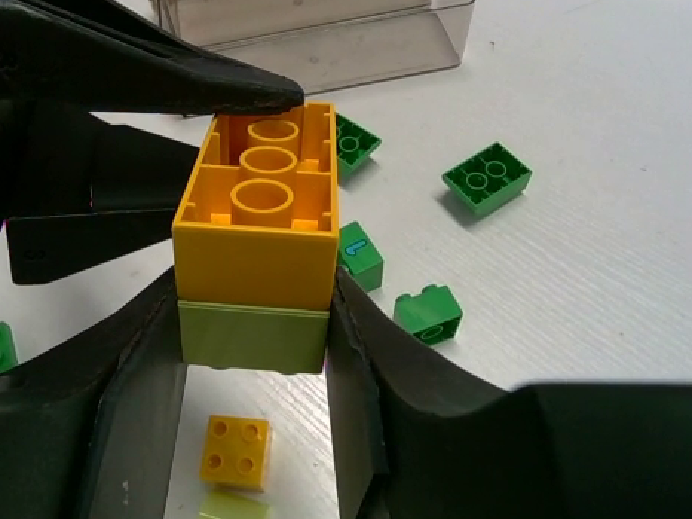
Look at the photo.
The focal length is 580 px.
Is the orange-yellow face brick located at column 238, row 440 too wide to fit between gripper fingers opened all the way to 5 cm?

nope

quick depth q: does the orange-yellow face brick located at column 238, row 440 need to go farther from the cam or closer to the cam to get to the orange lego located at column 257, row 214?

closer

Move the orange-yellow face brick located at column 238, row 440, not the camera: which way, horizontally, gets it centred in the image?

right

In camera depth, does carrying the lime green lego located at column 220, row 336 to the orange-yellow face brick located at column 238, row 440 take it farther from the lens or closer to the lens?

farther

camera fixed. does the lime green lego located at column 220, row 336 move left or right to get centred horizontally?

right

